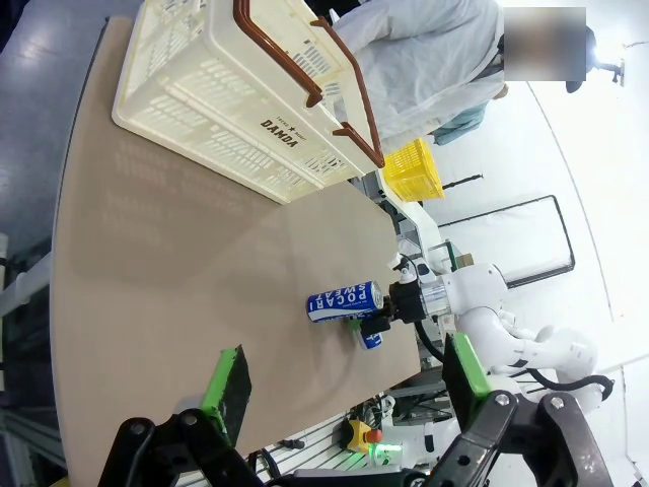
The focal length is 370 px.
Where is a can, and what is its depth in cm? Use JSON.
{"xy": [361, 298], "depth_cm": 61.4}
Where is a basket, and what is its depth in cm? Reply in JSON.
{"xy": [246, 86], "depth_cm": 36.5}
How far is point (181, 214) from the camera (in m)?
0.447
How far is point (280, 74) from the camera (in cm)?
35.8
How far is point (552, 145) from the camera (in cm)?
322.3
